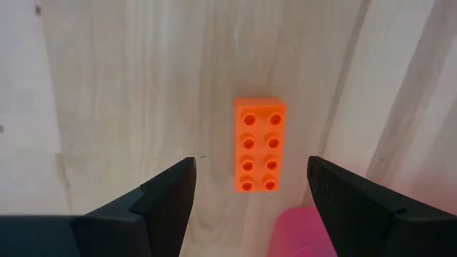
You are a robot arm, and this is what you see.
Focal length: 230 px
the orange brick at (260, 145) along-axis offset from the fingertips ... 0.04 m.
L/R offset from the fingertips to the orange brick at (260, 145) ... 0.01 m to the right.
